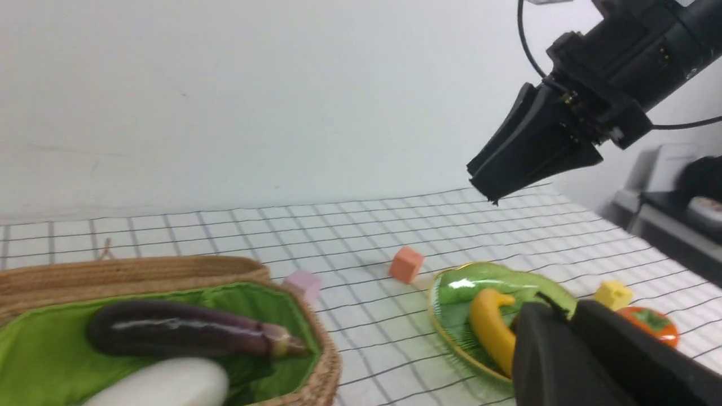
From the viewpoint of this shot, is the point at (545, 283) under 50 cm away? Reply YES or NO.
NO.
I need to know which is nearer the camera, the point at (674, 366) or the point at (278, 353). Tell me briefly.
The point at (674, 366), I think.
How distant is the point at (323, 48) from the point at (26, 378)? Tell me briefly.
Around 55.1 cm.
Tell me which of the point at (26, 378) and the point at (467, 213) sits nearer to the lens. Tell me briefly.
the point at (26, 378)
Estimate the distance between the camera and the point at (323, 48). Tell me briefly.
Its depth is about 74.6 cm.
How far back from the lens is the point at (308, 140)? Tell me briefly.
The depth is 81.3 cm.
